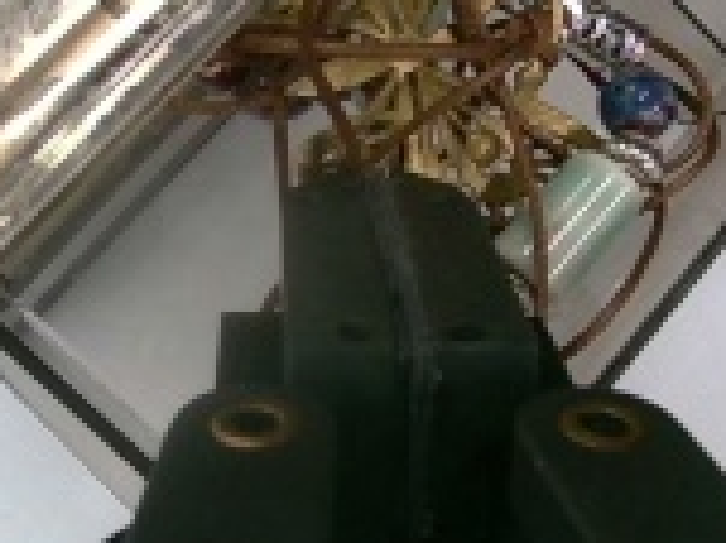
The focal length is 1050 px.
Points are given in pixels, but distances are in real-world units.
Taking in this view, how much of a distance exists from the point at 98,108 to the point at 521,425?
0.043 m

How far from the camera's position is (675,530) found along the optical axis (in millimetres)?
64

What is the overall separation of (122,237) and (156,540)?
130 millimetres

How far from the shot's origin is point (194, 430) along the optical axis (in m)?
0.070

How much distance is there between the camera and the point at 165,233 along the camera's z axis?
0.613ft

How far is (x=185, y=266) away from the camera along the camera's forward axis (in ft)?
0.615

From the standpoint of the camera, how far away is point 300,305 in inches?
3.38

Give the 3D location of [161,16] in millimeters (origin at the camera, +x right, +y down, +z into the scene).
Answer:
(-18, -22, 88)

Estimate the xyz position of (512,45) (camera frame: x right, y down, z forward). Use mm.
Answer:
(18, -28, 130)

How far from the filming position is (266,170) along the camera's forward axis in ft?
0.629

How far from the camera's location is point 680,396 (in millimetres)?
211

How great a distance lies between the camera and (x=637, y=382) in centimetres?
20.9

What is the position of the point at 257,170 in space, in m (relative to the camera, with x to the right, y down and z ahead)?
(-0.020, -0.019, 0.191)

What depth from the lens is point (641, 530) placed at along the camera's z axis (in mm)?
64
